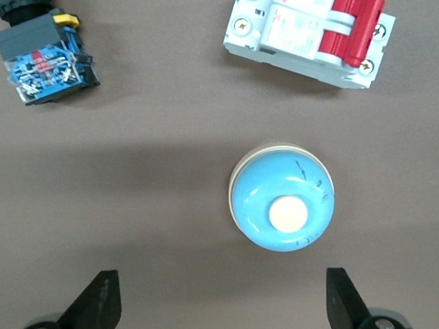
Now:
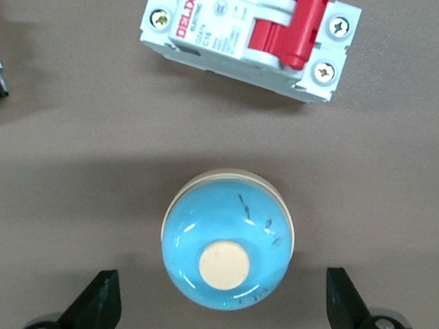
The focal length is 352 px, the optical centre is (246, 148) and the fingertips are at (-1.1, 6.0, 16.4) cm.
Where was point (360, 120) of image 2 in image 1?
[385, 101]
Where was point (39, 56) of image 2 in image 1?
[124, 52]
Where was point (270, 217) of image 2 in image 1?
[320, 179]
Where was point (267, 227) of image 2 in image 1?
[318, 186]
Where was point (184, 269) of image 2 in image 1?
[253, 219]
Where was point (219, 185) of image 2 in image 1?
[279, 154]
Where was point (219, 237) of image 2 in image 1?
[283, 194]
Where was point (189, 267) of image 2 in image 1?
[258, 217]
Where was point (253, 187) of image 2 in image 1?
[305, 156]
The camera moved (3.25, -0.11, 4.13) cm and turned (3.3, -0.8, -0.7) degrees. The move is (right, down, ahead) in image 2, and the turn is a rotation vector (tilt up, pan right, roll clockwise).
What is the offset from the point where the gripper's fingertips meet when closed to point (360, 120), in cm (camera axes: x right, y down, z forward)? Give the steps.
Match in image 1: (385, 101)
Lens distortion: small
Corrected for the turn = (385, 101) rotated by (-3.3, 0.8, 0.7) degrees = (390, 123)
Disparity in x = 390 - 360 = 30 px
Pixels from centre = 390 - 246 = 144 px
Depth = (focal length * move right - pixels from centre * move ahead) / disparity = (352 * 3.25 - 144 * 4.13) / 30 = (1144 - 594.72) / 30 = 549.28 / 30 = 18.3 cm
Right of the camera = (x - centre x) * depth / focal length = (360 - 246) * 18.3 / 352 = 5.9 cm
Down from the camera = (y - centre y) * depth / focal length = (120 - 148) * 18.3 / 352 = -1.5 cm
Offset = (right, down, depth) - fingertips = (5.9, -1.5, 18.3) - (-1.1, 6.0, 16.4) = (7.0, -7.5, 1.9) cm
Is that point where the fingertips would close? no
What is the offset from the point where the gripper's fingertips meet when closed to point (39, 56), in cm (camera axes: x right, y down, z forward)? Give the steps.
Match in image 1: (124, 52)
Lens distortion: small
Corrected for the turn = (124, 52) rotated by (-3.3, 0.8, 0.7) degrees = (132, 72)
Disparity in x = 132 - 39 = 93 px
Pixels from centre = 132 - 246 = -114 px
Depth = (focal length * move right - pixels from centre * move ahead) / disparity = (352 * 3.25 - (-114) * 4.13) / 93 = (1144 - (-470.82)) / 93 = 1614.82 / 93 = 17.4 cm
Right of the camera = (x - centre x) * depth / focal length = (39 - 246) * 17.4 / 352 = -10.2 cm
Down from the camera = (y - centre y) * depth / focal length = (56 - 148) * 17.4 / 352 = -4.5 cm
Offset = (right, down, depth) - fingertips = (-10.2, -4.5, 17.4) - (-1.1, 6.0, 16.4) = (-9.1, -10.5, 1.0) cm
Is that point where the fingertips would close? no
